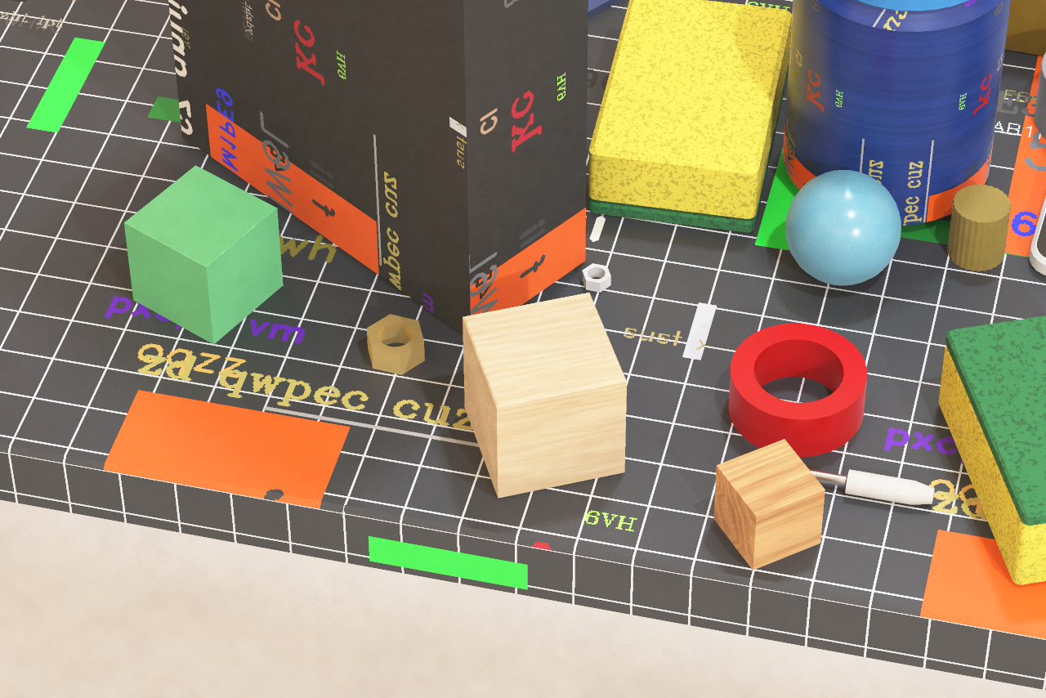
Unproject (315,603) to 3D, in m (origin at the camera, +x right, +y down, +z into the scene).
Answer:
(-0.129, 0.159, 2.064)

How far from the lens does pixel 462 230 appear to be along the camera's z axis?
118.1cm

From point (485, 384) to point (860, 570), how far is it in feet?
0.47

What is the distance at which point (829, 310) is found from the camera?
4.028ft

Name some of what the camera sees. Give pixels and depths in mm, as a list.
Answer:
- cap (979, 227): 1227 mm

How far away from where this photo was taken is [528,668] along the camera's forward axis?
2.02m

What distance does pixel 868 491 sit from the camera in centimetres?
115.5

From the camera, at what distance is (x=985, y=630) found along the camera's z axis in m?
1.12

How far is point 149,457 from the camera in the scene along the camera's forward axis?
117.6 cm

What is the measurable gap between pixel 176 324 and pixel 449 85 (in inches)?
6.17

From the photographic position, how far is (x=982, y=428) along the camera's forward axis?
113.8 cm

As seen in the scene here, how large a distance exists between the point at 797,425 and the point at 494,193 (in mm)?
135

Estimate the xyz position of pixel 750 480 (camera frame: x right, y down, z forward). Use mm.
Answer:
(78, 45, 1129)

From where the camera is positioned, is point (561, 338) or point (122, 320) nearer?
point (561, 338)

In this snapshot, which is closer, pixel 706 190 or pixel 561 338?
pixel 561 338

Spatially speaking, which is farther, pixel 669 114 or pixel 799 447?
pixel 669 114

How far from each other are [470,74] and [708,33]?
0.618 feet

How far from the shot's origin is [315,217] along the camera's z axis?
1254mm
